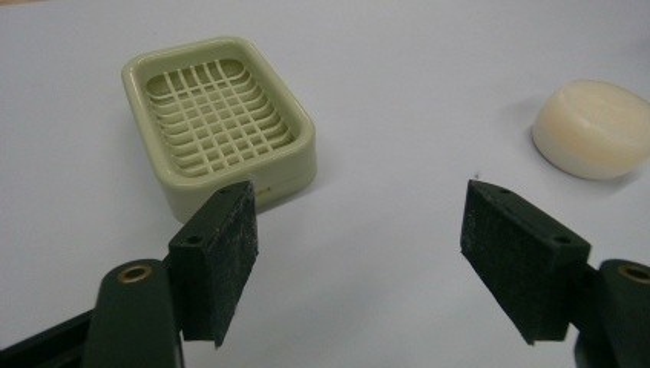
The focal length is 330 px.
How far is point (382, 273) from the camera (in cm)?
16.8
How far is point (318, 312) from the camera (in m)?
0.155
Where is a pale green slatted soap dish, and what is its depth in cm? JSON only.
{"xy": [226, 126], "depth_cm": 20.4}
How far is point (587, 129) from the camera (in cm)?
19.7
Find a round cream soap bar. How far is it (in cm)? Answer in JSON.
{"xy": [592, 124], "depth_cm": 19.7}
